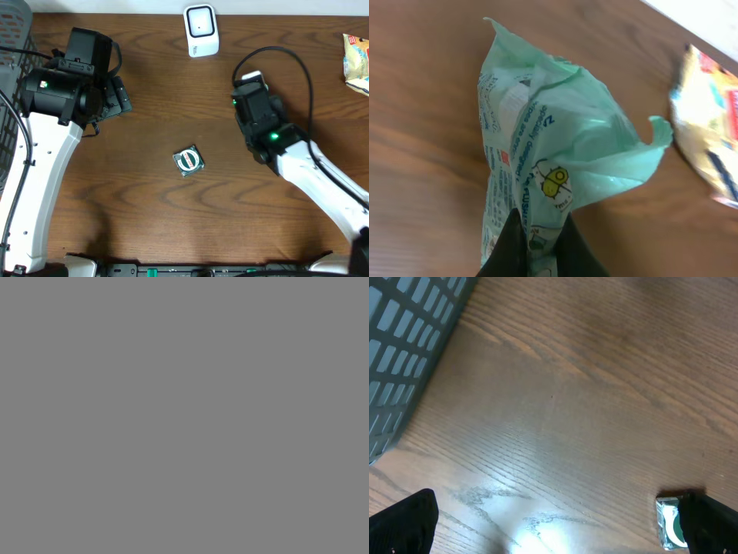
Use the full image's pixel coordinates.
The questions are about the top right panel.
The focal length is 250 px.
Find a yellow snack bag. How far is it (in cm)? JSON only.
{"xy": [719, 131], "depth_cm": 34.2}
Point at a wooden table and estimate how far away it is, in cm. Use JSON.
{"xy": [373, 107], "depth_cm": 20.1}
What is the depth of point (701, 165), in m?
0.35
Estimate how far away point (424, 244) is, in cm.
19.5
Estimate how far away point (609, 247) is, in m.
0.27
